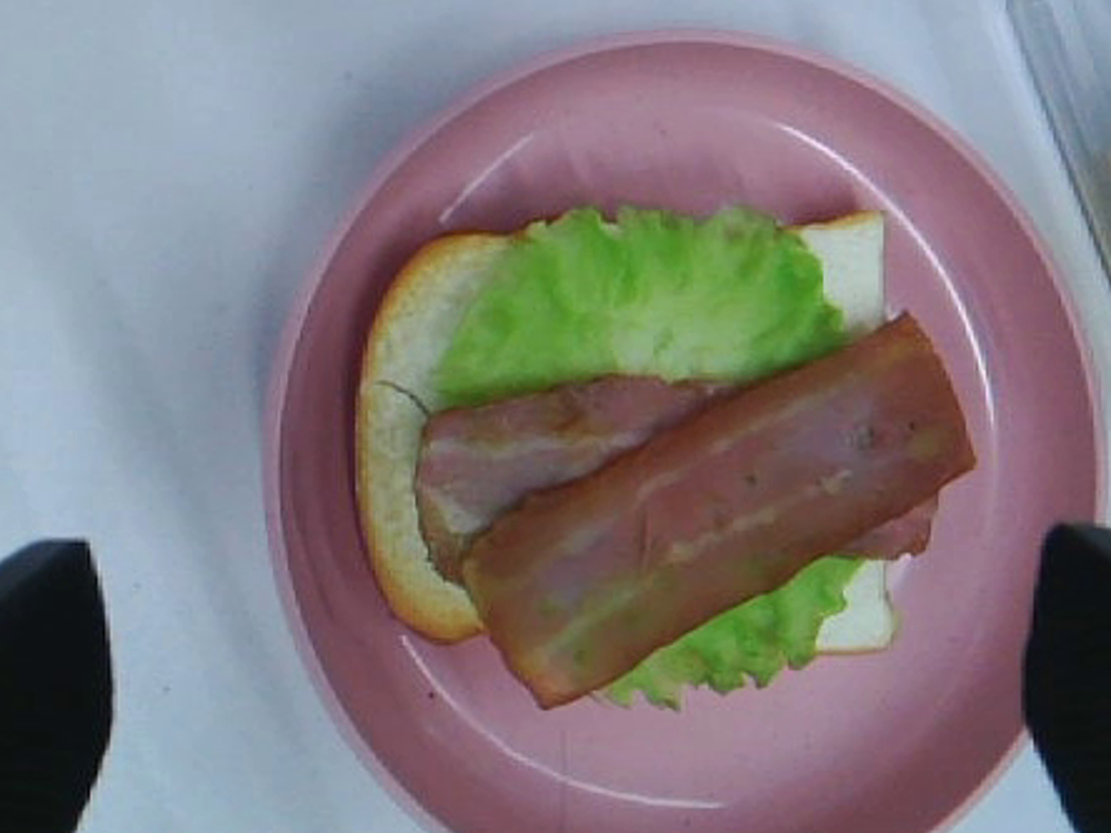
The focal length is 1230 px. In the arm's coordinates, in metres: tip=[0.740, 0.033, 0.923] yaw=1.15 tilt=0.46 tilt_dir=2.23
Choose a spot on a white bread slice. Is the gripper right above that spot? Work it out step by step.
White bread slice: at (401, 401)
Spot straight below the gripper: (389, 462)
Offset right in the picture ~ 0.002 m
Offset up in the picture ~ 0.014 m
Picture right, in the arm's axes = (cos(yaw), sin(yaw)) = (cos(1.15), sin(1.15)) = (0.408, 0.913)
Picture up, in the arm's axes = (-sin(yaw), cos(yaw)) = (-0.913, 0.408)
Move = offset right * picture right + offset up * picture up = 0.002 * (0.408, 0.913) + 0.014 * (-0.913, 0.408) = (-0.012, 0.008) m
New position = tip + move = (0.740, 0.033) + (-0.012, 0.008) = (0.728, 0.041) m
Distance to move = sqrt((-0.012)**2 + 0.008**2) = 0.014 m
Lined up (within 0.02 m)? 0.014 < 0.02, so yes
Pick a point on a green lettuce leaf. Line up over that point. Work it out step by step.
Green lettuce leaf: at (624, 286)
Spot straight below the gripper: (389, 462)
Offset right in the picture ~ 0.054 m
Offset up in the picture ~ 0.042 m
Picture right, in the arm's axes = (cos(yaw), sin(yaw)) = (cos(1.15), sin(1.15)) = (0.408, 0.913)
Picture up, in the arm's axes = (-sin(yaw), cos(yaw)) = (-0.913, 0.408)
Move = offset right * picture right + offset up * picture up = 0.054 * (0.408, 0.913) + 0.042 * (-0.913, 0.408) = (-0.016, 0.066) m
New position = tip + move = (0.740, 0.033) + (-0.016, 0.066) = (0.724, 0.099) m
Distance to move = sqrt((-0.016)**2 + 0.066**2) = 0.068 m
Already lined up (within 0.02 m)? 0.068 >= 0.02, so no
